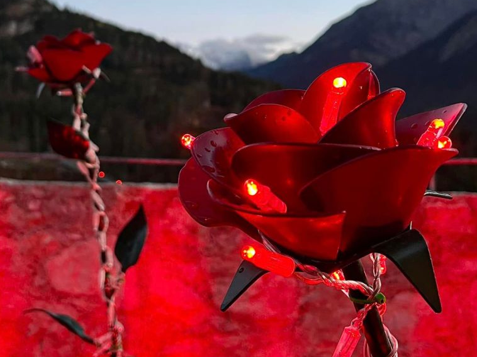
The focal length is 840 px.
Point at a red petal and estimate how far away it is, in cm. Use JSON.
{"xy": [375, 192], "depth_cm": 37.0}
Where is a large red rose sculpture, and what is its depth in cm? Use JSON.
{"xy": [318, 164], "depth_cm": 37.1}
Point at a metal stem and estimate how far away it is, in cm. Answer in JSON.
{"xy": [371, 317], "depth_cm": 39.2}
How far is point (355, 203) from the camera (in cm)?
37.3
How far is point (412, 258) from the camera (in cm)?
36.3
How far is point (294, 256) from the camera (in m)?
0.392
